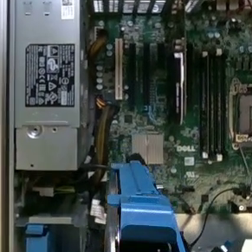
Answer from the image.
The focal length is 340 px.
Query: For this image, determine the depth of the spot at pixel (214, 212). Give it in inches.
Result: about 19.8 inches
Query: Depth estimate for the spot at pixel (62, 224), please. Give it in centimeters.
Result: about 36.7 centimeters
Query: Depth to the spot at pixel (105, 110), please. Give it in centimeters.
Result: about 41.4 centimeters
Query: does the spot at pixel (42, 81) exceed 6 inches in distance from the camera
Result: yes
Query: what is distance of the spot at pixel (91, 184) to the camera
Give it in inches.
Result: about 16.7 inches
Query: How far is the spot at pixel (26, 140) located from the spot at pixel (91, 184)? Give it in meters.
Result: about 0.117 meters
